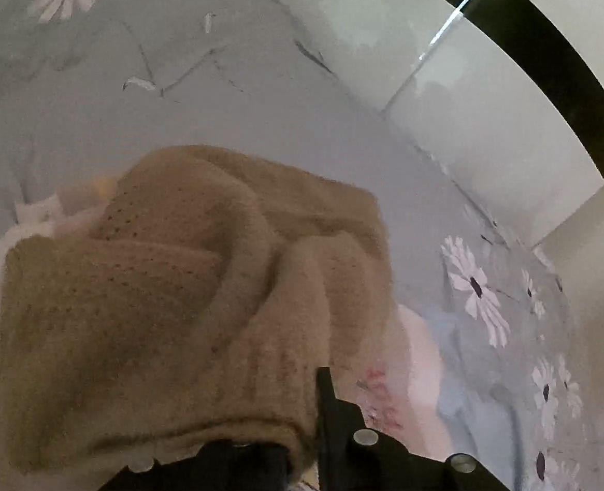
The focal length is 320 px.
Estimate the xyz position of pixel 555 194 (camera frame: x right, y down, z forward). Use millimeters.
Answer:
(1099, -273, 1059)

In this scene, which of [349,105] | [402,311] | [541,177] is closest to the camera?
[402,311]

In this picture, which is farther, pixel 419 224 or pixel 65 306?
pixel 419 224

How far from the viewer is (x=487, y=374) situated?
0.369 metres

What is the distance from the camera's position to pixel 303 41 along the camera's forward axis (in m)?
0.887

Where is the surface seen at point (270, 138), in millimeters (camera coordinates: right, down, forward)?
(-50, -172, 488)

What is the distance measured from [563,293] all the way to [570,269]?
0.667m

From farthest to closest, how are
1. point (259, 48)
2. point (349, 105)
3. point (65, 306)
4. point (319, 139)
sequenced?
point (349, 105), point (259, 48), point (319, 139), point (65, 306)

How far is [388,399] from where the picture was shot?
10.19 inches

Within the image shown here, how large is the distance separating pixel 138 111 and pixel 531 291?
0.985 meters

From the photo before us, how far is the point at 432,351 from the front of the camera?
0.333m

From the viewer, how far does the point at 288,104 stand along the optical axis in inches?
24.12

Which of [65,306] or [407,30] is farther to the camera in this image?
[407,30]

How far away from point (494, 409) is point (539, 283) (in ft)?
2.383

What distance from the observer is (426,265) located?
18.87 inches

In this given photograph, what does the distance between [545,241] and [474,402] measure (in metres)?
1.400

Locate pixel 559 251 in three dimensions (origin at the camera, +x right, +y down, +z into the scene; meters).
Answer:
(1.346, -0.026, 1.266)

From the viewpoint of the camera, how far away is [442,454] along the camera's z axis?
0.790 ft

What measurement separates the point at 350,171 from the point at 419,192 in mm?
203

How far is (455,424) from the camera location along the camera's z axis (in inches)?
11.02

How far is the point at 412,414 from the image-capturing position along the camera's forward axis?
0.843 feet

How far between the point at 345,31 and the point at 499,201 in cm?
92.1

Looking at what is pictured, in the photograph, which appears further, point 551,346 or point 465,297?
point 551,346
